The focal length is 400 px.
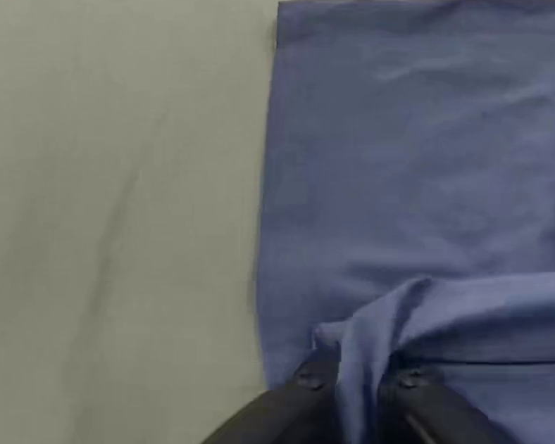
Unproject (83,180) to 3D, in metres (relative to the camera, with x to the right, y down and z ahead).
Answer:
(-0.096, -0.018, 0.184)

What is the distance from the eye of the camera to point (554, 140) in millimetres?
163

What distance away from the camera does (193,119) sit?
0.625 feet

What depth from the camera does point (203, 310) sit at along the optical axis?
136 millimetres

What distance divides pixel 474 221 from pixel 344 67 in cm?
10.2

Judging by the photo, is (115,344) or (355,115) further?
(355,115)

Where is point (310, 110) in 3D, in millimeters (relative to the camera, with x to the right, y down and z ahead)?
(15, -53, 184)

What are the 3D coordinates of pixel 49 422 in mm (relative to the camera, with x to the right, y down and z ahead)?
(-86, 74, 124)

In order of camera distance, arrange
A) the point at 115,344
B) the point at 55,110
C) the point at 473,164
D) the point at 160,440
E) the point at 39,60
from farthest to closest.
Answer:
the point at 39,60, the point at 55,110, the point at 473,164, the point at 115,344, the point at 160,440

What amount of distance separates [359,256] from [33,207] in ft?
0.52

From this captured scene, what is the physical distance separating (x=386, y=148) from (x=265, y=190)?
0.06 meters

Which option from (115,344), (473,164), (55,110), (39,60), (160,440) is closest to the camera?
(160,440)

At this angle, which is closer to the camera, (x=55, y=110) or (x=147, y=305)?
(x=147, y=305)

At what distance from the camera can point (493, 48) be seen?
0.18 meters

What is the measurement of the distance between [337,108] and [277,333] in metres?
0.11

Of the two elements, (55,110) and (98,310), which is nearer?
(98,310)

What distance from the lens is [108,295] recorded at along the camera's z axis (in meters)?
0.15

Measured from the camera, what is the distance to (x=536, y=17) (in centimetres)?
18.2

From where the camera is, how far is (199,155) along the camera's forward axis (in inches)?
6.95

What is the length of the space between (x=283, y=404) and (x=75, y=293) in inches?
3.81

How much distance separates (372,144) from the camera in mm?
180

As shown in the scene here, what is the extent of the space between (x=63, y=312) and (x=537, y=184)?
0.21m

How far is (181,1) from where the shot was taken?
0.894 ft
